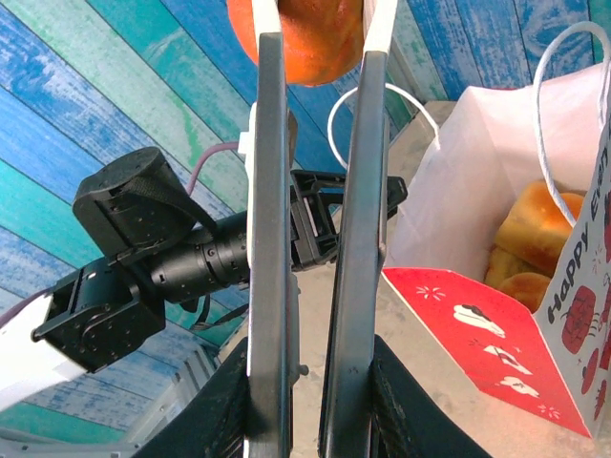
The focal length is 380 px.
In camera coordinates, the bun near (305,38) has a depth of 5.6 inches.
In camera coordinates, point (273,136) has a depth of 3.8 inches.
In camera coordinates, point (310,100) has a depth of 29.3 inches.
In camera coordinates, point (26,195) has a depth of 21.5 inches.
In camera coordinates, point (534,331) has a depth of 8.9 inches.
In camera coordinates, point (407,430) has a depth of 2.3 inches.
